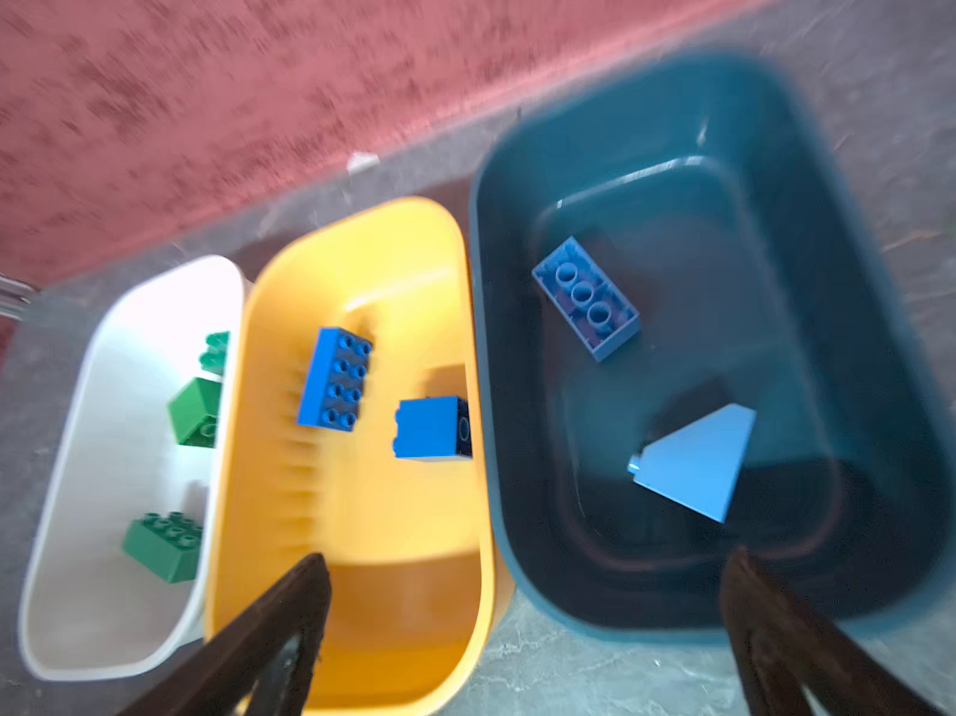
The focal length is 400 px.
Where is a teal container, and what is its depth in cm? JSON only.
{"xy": [677, 168], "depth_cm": 25.2}
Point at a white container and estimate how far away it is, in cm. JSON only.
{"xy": [106, 619], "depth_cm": 27.3}
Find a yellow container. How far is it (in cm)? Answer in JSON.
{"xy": [318, 489], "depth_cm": 27.5}
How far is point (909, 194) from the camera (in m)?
0.212
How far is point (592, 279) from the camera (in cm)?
23.5
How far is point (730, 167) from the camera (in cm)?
23.7
